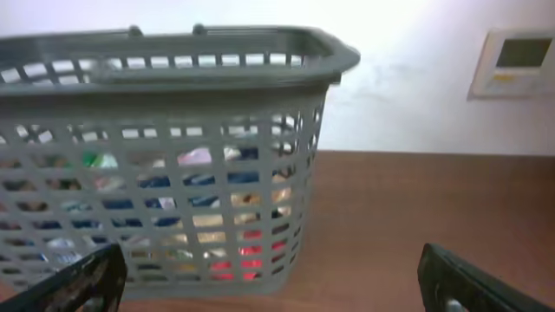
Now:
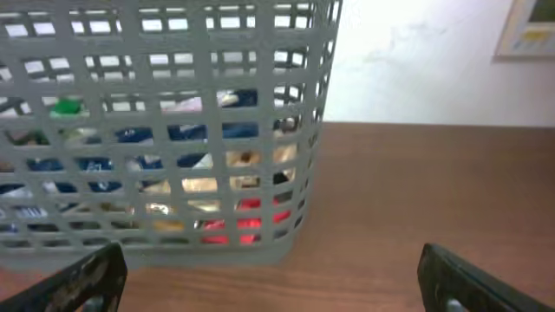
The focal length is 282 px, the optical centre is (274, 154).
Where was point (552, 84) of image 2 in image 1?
[524, 117]
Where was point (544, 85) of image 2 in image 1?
[516, 118]
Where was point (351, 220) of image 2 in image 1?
[341, 249]
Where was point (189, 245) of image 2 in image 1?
[198, 277]
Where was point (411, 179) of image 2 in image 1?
[396, 209]
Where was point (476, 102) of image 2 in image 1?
[457, 133]
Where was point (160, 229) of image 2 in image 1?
[174, 264]
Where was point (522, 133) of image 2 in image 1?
[500, 162]
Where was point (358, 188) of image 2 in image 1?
[348, 218]
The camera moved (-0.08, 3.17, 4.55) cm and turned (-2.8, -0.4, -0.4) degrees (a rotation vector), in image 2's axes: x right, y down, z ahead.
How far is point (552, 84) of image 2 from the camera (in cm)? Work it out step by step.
In image 1: (524, 117)
Lens distortion: small
Corrected for the turn = (524, 117) rotated by (2.8, 0.4, 0.4) degrees = (530, 104)
Disparity in x = 530 − 552 = -22 px
Pixels from centre = 530 − 274 = 256 px
Depth = (focal length × move right − pixels from centre × move ahead) ÷ disparity = (282 × (-0.08) − 256 × 4.55) ÷ (-22) = (-22.56 − 1164.8) ÷ (-22) = -1187.36 ÷ (-22) = 54.0 cm
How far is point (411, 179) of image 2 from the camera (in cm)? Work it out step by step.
In image 1: (396, 209)
Lens distortion: small
Corrected for the turn = (396, 209) rotated by (2.8, 0.4, 0.4) degrees = (397, 196)
Disparity in y = 196 − 179 = 17 px
Pixels from centre = 196 − 154 = 42 px
Depth = (focal length × move down − pixels from centre × move ahead) ÷ disparity = (282 × 3.17 − 42 × 4.55) ÷ 17 = (893.94 − 191.1) ÷ 17 = 702.84 ÷ 17 = 41.3 cm
